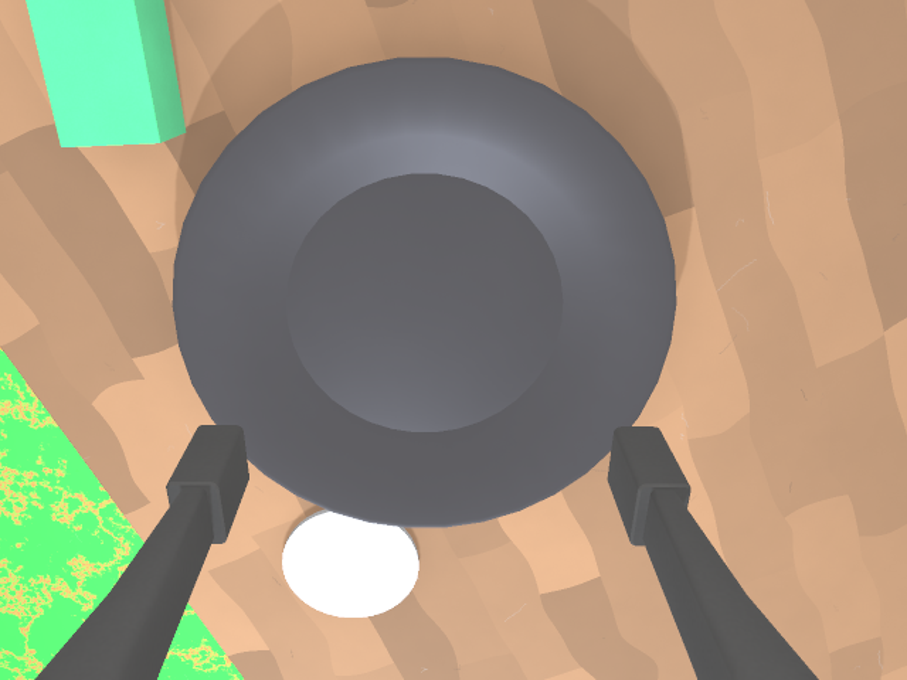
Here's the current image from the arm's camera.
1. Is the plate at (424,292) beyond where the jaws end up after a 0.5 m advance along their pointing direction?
No
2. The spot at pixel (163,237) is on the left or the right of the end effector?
left
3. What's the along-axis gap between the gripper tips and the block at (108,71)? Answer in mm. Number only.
191
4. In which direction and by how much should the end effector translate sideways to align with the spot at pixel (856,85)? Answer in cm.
21.1 to the right
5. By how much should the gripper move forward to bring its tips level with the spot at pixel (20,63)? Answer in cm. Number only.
23.0
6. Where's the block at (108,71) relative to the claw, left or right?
left
